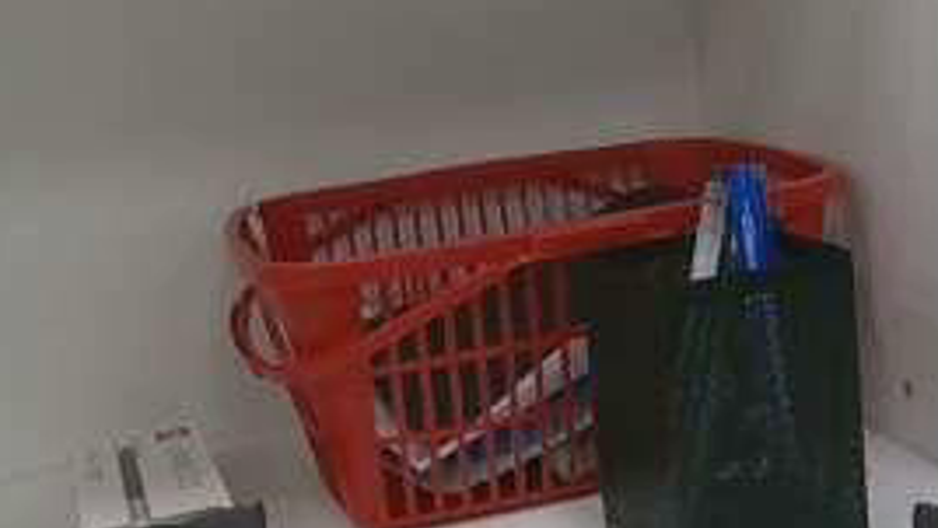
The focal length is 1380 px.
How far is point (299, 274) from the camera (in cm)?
49.3
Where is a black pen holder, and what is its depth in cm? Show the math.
Location: (726, 382)
Edge pixels: (597, 427), (859, 410)
Size in pixels = √((859 - 597)² + (427 - 410)²) = 263 px
Real size ≈ 9.2 cm
Depth = focal length × real size / size in pixels = 1380 × 9.2 / 263 = 48.3 cm
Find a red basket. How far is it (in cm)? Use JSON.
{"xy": [407, 309], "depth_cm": 50.0}
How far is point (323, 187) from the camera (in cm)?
66.6
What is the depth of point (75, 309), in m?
0.642
